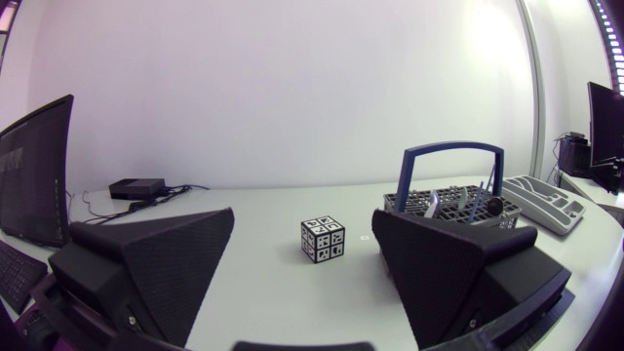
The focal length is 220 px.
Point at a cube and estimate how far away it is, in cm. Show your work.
Pixel: (322, 229)
Edges: (301, 239), (344, 239)
Apparent size = 344 - 301 = 43 px
Physical size ≈ 7.8 cm
Distance = focal length * physical size / apparent size = 220 * 7.8 / 43 = 39.9 cm
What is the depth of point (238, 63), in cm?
72.3
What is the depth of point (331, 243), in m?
0.365
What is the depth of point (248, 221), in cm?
53.5
